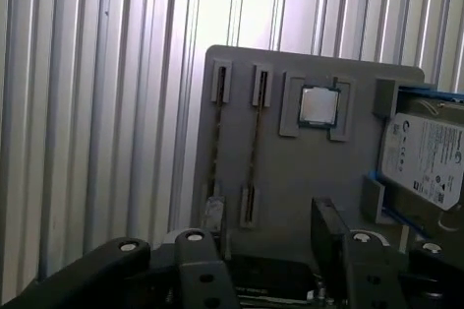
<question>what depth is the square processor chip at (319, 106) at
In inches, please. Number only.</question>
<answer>13.7</answer>
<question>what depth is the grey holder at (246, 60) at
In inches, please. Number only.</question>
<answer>13.8</answer>
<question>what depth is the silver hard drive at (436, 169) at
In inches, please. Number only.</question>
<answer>10.8</answer>
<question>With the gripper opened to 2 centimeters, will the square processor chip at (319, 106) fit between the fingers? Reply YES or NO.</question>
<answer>NO</answer>
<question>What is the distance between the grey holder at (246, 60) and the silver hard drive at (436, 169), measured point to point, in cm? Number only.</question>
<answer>17.7</answer>
